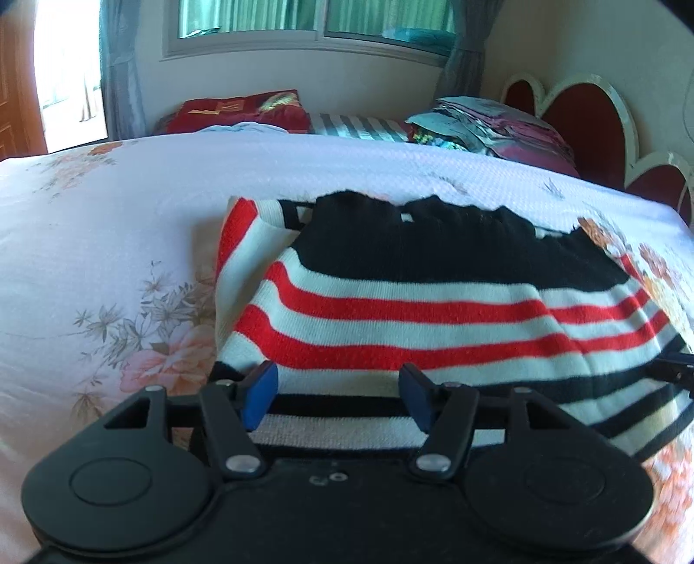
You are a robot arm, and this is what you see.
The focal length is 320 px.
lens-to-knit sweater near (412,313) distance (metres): 0.195
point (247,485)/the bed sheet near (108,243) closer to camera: point (247,485)
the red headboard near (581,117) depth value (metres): 1.000
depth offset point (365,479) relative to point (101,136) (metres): -1.984
